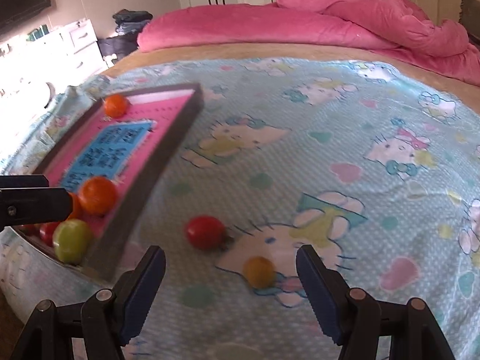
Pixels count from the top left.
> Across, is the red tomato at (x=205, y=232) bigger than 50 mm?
No
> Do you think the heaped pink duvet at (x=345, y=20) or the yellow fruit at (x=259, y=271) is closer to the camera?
yellow fruit
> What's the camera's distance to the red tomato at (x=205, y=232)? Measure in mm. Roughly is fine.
175
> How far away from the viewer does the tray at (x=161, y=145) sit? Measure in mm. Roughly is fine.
238
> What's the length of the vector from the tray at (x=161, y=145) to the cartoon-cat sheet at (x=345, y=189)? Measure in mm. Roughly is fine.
198
